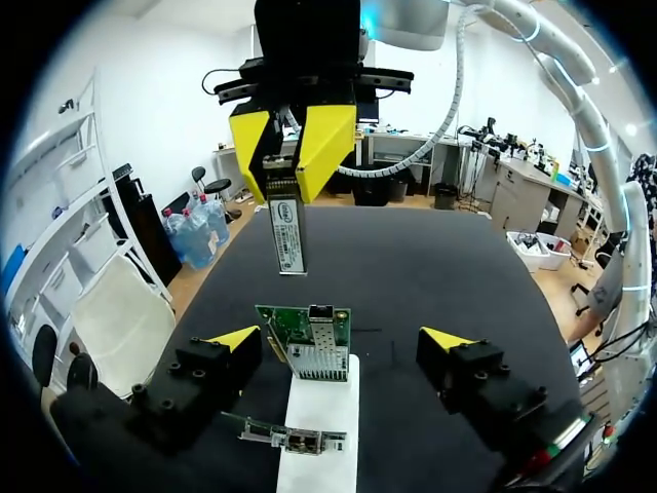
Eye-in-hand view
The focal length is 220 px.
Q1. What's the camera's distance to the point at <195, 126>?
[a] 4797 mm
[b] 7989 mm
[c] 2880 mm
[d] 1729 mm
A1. d

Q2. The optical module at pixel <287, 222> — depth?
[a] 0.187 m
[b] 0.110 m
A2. b

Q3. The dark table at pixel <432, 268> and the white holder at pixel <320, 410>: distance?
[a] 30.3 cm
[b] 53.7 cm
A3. a

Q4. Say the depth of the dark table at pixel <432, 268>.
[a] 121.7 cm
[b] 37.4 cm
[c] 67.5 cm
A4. b

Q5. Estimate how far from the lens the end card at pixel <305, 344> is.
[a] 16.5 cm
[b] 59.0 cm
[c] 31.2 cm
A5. a

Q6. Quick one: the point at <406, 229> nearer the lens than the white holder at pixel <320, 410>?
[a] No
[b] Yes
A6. a

